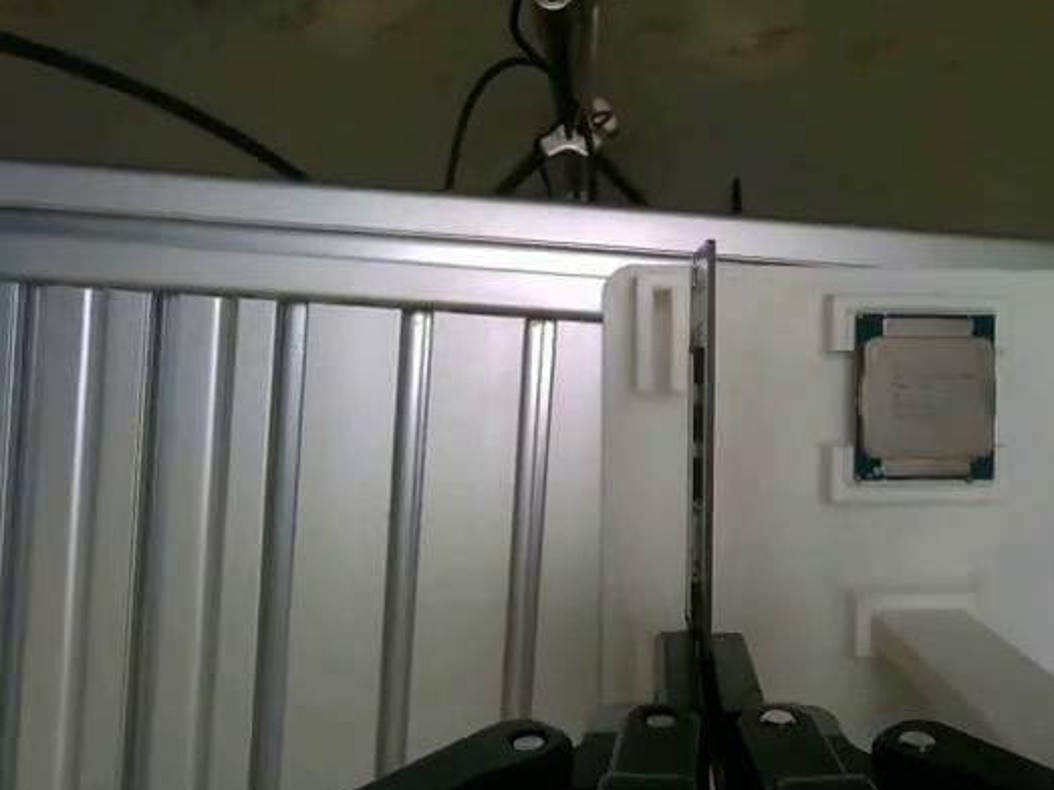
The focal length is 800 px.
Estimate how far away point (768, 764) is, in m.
0.096
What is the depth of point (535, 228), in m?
0.256
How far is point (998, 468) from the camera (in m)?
0.246
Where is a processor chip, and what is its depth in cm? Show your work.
Location: (924, 393)
Edges: (925, 313), (925, 480)
Size in the image = 480 - 313 = 167 px
Physical size: about 5.2 cm
Depth = focal length * physical size / size in the image = 800 * 5.2 / 167 = 24.9 cm
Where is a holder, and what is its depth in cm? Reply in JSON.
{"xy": [1048, 470], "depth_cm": 25.7}
